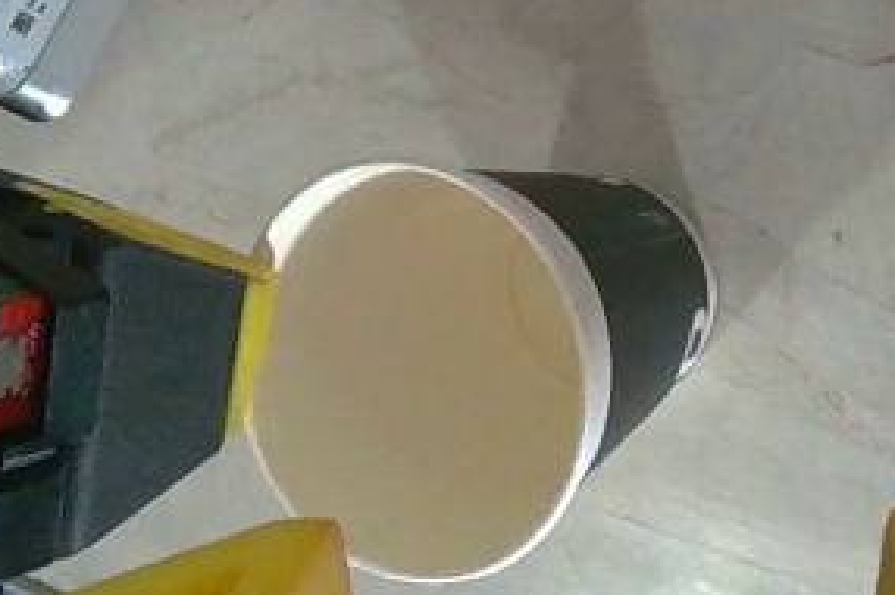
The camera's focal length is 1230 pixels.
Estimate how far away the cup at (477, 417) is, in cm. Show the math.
True size ~ 8.0 cm
Edge pixels: (463, 580), (500, 175)
Size in the image = sqrt((500 - 463)**2 + (580 - 175)**2) = 407 px
Distance from the camera = focal length * true size / size in the image = 1230 * 8.0 / 407 = 24.2 cm
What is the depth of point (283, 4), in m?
0.396
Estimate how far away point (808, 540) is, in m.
0.332
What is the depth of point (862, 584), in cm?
32.7
